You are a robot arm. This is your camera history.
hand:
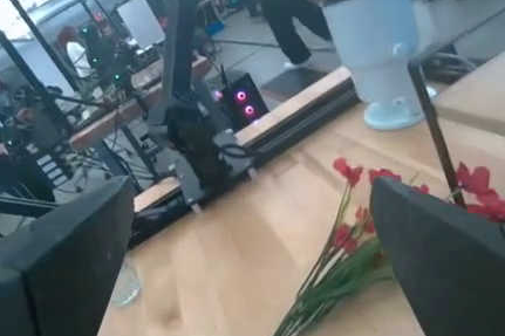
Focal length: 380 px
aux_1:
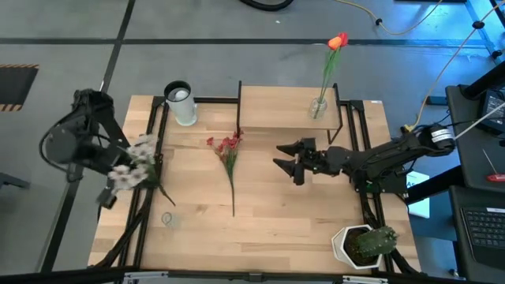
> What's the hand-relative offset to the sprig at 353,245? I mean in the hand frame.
Right 112 millimetres / down 167 millimetres / forward 198 millimetres.
